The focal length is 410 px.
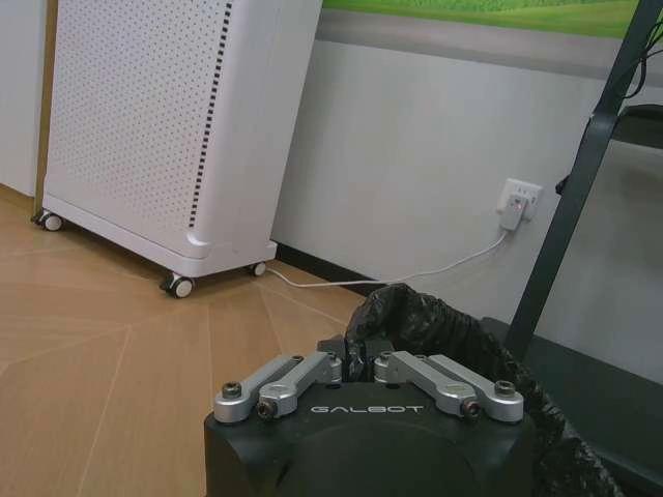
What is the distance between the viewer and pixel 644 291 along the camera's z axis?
36.17 inches

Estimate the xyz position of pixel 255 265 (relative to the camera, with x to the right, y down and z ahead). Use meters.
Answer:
(-0.214, 0.028, 1.140)

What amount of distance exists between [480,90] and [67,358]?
41.01 inches

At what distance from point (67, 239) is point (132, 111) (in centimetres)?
41.6

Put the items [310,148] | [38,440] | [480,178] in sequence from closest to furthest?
[38,440] → [480,178] → [310,148]

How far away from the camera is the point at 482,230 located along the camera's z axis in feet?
3.462

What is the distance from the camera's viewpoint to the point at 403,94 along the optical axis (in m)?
1.104

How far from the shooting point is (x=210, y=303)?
930 mm

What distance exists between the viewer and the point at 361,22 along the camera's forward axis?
1.129 meters

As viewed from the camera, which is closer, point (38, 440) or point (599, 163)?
point (38, 440)

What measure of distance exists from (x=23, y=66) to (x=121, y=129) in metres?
0.377

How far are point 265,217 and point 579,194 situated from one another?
0.703 metres

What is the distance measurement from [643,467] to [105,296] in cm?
98.2

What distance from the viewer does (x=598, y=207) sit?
938 millimetres

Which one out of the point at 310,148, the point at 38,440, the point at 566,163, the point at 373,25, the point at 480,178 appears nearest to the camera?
the point at 38,440

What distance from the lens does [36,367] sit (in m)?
0.591

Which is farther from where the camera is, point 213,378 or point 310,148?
point 310,148

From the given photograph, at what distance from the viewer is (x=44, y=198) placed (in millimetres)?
1081

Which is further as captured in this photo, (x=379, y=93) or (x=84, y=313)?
(x=379, y=93)

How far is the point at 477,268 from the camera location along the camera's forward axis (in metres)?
1.072

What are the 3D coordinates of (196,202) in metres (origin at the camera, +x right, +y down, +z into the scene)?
(-0.286, -0.112, 0.859)

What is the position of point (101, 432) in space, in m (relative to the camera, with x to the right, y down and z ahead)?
(-0.291, 0.222, 0.512)

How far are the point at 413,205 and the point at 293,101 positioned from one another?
0.420m
